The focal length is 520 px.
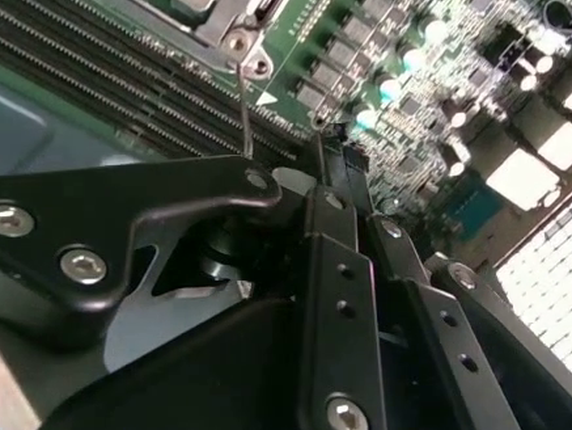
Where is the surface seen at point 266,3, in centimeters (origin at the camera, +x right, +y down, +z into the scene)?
(-0.7, -7.6, 18.3)

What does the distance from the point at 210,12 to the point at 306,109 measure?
53 mm

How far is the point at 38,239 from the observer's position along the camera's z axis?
0.240ft

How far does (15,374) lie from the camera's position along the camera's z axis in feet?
0.218

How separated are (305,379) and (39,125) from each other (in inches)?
7.04

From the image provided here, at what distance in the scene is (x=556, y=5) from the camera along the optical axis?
0.599 ft

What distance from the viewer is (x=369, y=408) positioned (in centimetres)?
6.7

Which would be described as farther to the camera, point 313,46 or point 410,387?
point 313,46

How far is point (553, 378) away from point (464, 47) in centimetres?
13.8

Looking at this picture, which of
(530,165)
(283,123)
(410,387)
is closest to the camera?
(410,387)

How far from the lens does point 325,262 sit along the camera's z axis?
0.092 metres

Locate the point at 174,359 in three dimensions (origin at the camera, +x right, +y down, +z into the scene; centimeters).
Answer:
(-1.5, 1.9, 7.0)

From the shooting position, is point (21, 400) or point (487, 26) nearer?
point (21, 400)

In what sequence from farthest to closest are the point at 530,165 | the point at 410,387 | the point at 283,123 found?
1. the point at 283,123
2. the point at 530,165
3. the point at 410,387

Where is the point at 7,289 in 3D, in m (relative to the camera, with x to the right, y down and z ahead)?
(-0.036, 0.010, 0.068)

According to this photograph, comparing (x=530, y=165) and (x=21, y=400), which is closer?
(x=21, y=400)

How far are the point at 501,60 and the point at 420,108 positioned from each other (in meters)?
0.035

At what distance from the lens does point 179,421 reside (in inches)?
2.47

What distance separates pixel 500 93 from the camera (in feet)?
0.666

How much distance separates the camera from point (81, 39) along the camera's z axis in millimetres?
193

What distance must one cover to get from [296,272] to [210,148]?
0.134m

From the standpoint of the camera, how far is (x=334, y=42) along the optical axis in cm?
18.8

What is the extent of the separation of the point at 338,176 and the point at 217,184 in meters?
0.046
